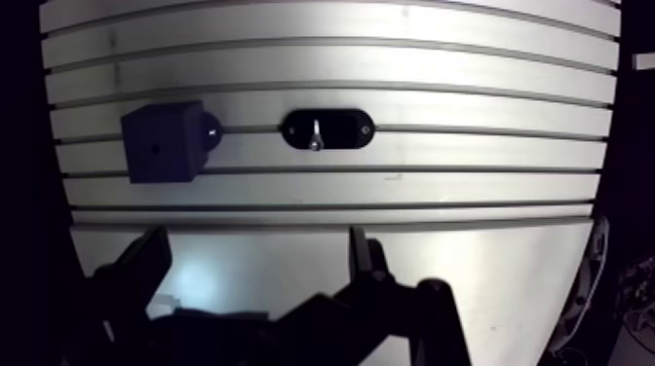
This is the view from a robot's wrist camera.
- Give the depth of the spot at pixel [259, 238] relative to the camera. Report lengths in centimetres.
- 47 centimetres.
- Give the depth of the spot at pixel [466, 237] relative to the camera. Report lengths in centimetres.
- 47 centimetres.
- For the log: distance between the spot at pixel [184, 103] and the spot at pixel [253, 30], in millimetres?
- 113 millimetres.
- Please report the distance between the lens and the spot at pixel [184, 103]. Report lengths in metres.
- 0.40 metres.
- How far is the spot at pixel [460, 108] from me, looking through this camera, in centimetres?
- 42 centimetres.
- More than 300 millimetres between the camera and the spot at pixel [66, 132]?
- Yes.
